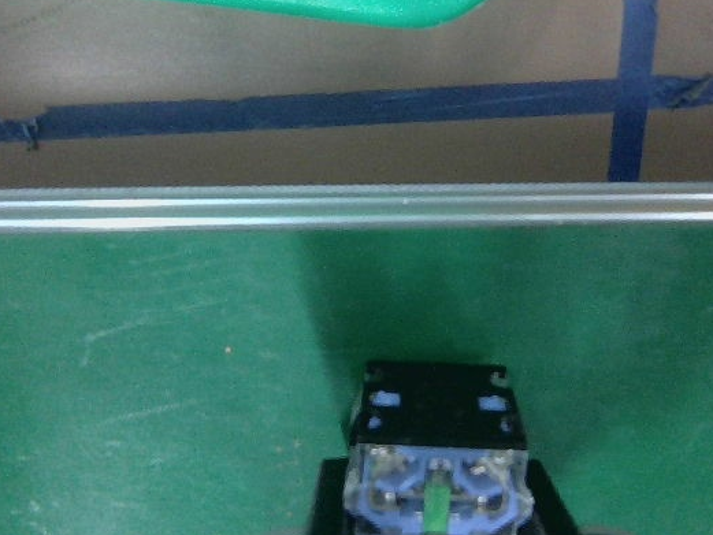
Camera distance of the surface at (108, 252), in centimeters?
13.5 centimeters

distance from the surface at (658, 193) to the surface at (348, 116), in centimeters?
9.1 centimeters

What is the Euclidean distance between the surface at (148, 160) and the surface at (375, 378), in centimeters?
10.6 centimeters

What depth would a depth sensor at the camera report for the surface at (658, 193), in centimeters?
14.2 centimeters

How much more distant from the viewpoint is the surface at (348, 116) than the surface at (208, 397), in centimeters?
4.1 centimeters

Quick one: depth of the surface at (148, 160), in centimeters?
19.8 centimeters

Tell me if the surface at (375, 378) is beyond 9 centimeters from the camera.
Yes

